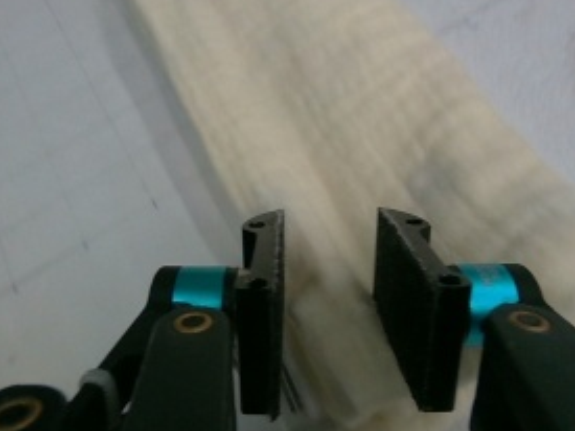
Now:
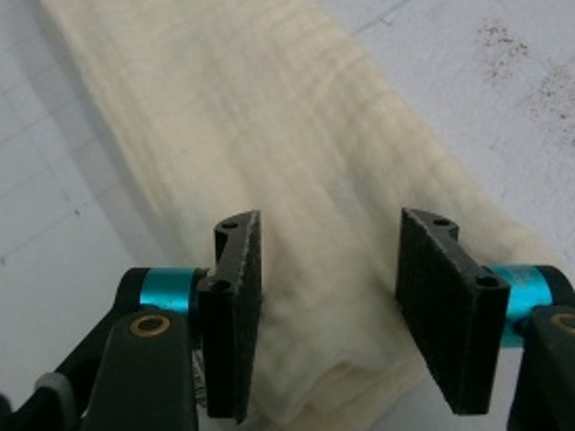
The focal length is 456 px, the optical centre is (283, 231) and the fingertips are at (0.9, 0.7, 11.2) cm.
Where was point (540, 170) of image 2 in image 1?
out of view
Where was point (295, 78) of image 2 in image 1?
[376, 71]
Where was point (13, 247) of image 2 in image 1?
[95, 233]
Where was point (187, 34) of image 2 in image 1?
[267, 30]
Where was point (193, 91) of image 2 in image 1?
[277, 93]
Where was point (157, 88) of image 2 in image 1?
[244, 92]
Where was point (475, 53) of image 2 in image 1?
[567, 59]
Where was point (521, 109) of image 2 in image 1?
out of view
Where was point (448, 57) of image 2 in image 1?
[536, 63]
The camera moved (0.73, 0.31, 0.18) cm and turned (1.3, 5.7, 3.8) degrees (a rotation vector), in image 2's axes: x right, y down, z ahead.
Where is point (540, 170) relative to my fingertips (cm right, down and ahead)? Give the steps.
Match in image 1: out of view, so can't triangulate
Depth by eye ≈ 12.6 cm
Right of the camera = (x - centre x) * depth / focal length = (540 - 283) * 12.6 / 456 = 7.1 cm
Down from the camera = (y - centre y) * depth / focal length = (170 - 231) * 12.6 / 456 = -1.7 cm
From the fingertips = (right, down, depth) - fingertips = (7.1, -1.7, 12.6) - (0.9, 0.7, 11.2) = (6.2, -2.4, 1.4) cm
Between the fingers? no
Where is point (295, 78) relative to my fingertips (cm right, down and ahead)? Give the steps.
Match in image 1: (376, 71)
Lens distortion: small
With the camera's turn undone = (376, 71) rotated by (-1.3, -5.7, -3.8) degrees = (319, 80)
Parallax in x = 319 - 295 = 24 px
Pixels from centre = 319 - 283 = 36 px
Depth = (focal length * move right - pixels from centre * move ahead) / parallax = (456 * 0.73 - 36 * 0.18) / 24 = (332.88 - 6.48) / 24 = 326.4 / 24 = 13.6 cm
Right of the camera = (x - centre x) * depth / focal length = (295 - 283) * 13.6 / 456 = 0.4 cm
Down from the camera = (y - centre y) * depth / focal length = (78 - 231) * 13.6 / 456 = -4.6 cm
From the fingertips = (right, down, depth) - fingertips = (0.4, -4.6, 13.6) - (0.9, 0.7, 11.2) = (-0.5, -5.3, 2.4) cm
Between the fingers? no
